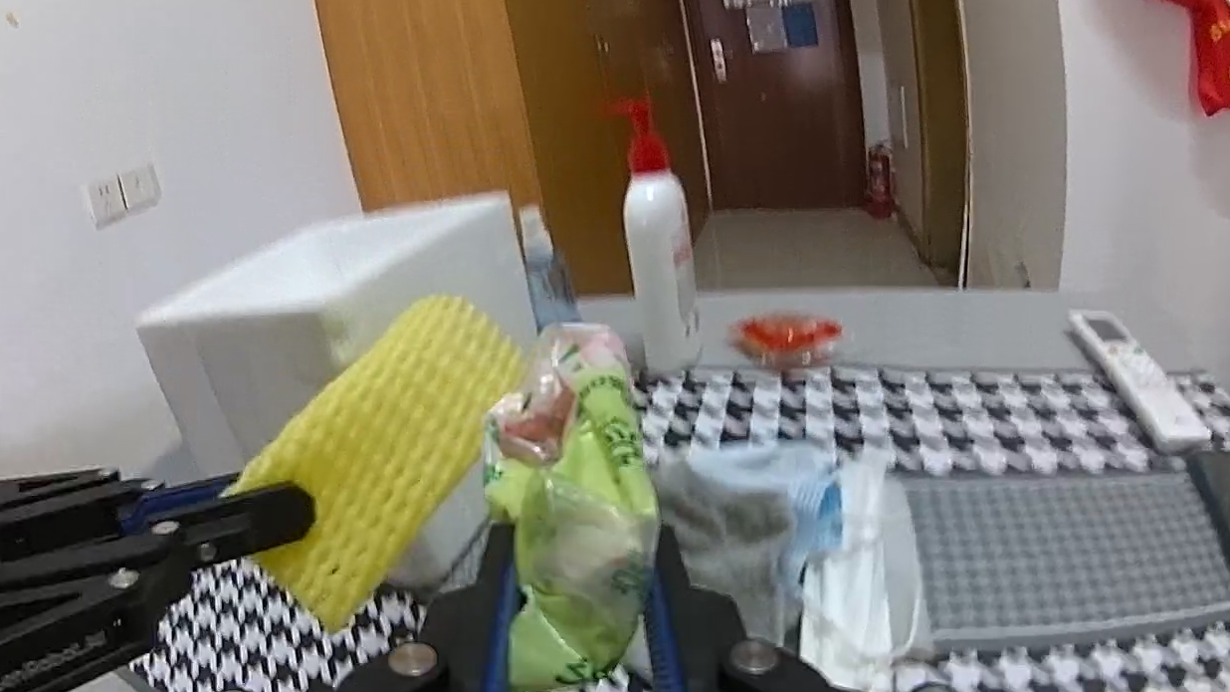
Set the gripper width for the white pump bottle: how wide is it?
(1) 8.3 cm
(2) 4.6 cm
(2) 4.6 cm
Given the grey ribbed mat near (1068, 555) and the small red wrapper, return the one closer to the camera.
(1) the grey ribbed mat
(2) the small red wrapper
(1) the grey ribbed mat
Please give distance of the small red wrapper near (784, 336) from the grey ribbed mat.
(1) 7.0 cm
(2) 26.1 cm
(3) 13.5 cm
(2) 26.1 cm
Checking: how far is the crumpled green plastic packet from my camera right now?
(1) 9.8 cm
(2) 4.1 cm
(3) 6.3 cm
(1) 9.8 cm
